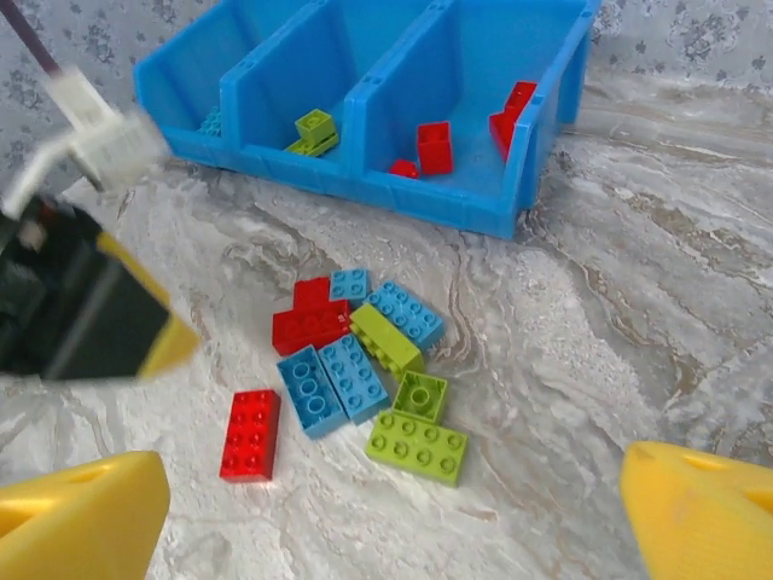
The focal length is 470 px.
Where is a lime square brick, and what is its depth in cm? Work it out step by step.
Position in the image: (419, 399)
Opposite edges: (415, 417), (426, 375)
Apparent size = √((426 − 415)² + (417 − 375)²) = 43 px
Real size ≈ 3.1 cm
Depth = focal length × real size ÷ apparent size = 470 × 3.1 ÷ 43 = 33.9 cm
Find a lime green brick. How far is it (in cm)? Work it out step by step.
Position in the image: (419, 447)
Opposite edges: (372, 432), (461, 461)
Apparent size = √((461 − 372)² + (461 − 432)²) = 94 px
Real size ≈ 6.3 cm
Depth = focal length × real size ÷ apparent size = 470 × 6.3 ÷ 94 = 31.5 cm
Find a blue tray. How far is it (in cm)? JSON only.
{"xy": [390, 65], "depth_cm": 42.6}
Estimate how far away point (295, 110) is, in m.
0.546
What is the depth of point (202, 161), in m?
0.548
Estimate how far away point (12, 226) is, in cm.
19.8
